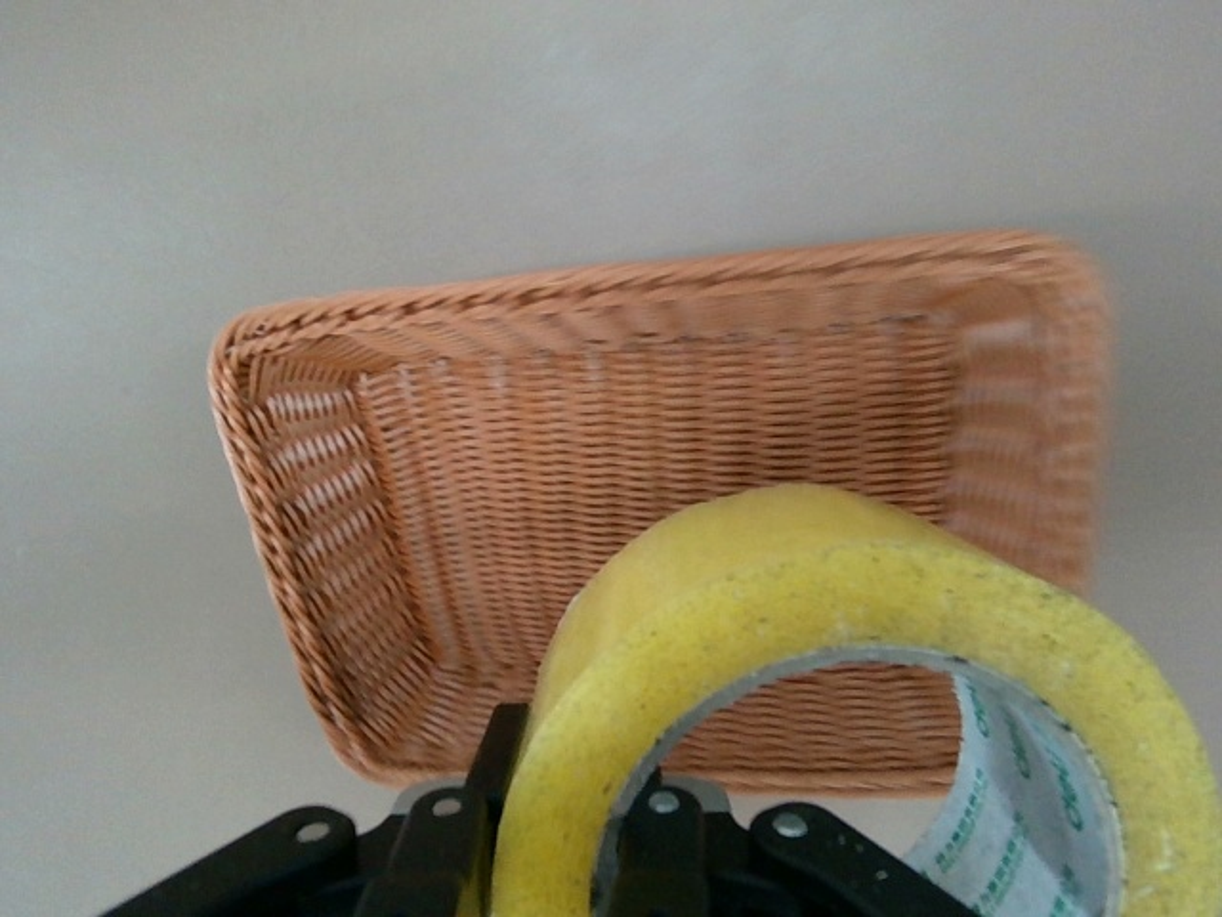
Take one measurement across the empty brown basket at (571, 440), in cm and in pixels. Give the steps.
Real size ≈ 34.7 cm
Opposite edges: (264, 562), (1105, 372)
Size in the image = sqrt((1105 - 264)^2 + (562 - 372)^2) = 862 px
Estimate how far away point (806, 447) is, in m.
0.339
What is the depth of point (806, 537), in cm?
11.3
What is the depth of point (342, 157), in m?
0.322
